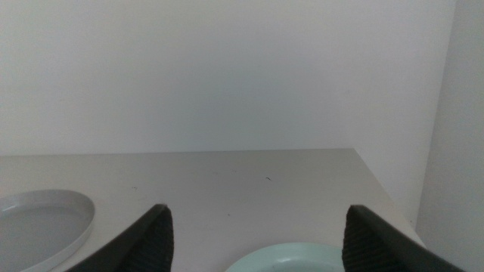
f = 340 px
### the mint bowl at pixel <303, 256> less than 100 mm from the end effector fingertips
no

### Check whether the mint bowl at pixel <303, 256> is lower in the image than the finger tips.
yes

